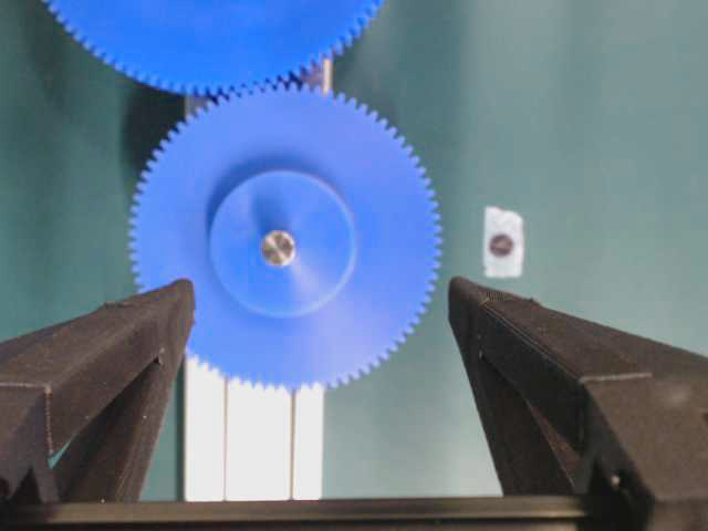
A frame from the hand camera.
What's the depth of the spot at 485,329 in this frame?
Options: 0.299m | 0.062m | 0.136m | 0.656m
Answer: 0.136m
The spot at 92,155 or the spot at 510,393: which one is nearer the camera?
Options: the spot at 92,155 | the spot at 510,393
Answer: the spot at 510,393
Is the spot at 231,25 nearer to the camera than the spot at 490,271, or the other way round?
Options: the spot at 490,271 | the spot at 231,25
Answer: the spot at 231,25
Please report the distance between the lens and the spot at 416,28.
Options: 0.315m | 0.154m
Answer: 0.315m
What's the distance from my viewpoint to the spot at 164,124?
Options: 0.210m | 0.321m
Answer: 0.321m
